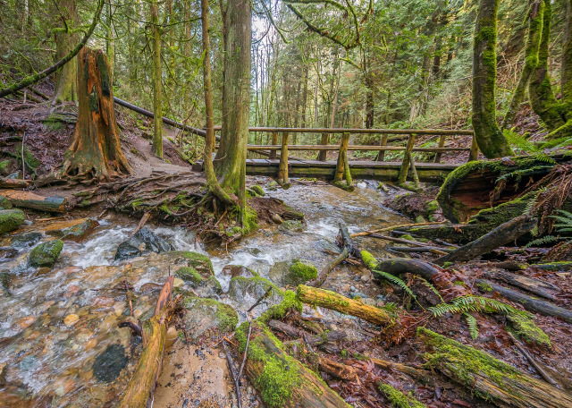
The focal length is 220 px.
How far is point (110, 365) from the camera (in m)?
1.825
